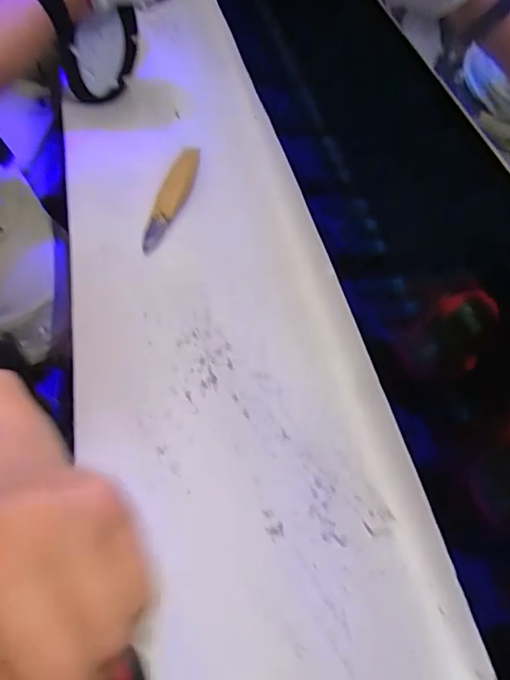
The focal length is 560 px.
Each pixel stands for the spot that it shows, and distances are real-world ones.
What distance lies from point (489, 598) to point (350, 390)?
202 mm

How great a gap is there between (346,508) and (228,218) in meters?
0.340

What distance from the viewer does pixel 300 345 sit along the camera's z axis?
0.535m

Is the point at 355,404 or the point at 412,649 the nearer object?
the point at 412,649

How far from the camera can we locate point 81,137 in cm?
66.6

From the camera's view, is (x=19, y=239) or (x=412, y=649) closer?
(x=412, y=649)

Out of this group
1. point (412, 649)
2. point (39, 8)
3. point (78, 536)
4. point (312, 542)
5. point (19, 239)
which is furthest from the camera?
point (19, 239)

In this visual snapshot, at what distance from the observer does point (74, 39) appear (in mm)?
628

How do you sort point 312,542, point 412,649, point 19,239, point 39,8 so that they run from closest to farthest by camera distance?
point 412,649 < point 312,542 < point 39,8 < point 19,239

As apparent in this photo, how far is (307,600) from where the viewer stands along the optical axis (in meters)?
0.395

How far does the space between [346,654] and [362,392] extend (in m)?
0.212

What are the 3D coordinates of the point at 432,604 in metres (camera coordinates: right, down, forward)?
(0.121, 0.182, 0.395)

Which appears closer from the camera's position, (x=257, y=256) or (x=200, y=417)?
(x=200, y=417)

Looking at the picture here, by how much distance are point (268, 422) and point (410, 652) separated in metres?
0.192

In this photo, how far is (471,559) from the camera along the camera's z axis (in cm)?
49.1

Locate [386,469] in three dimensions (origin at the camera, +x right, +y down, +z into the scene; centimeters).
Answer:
(10.5, 10.4, 46.0)

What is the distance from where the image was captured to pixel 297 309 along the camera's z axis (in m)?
0.565

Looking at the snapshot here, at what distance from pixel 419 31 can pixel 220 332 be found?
0.524 m

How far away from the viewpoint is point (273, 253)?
1.946 feet

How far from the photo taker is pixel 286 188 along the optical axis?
637 mm

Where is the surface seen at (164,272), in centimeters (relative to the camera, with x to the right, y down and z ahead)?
(-9.3, -6.9, 57.0)

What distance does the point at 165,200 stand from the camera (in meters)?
0.595

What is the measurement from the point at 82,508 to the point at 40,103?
923mm
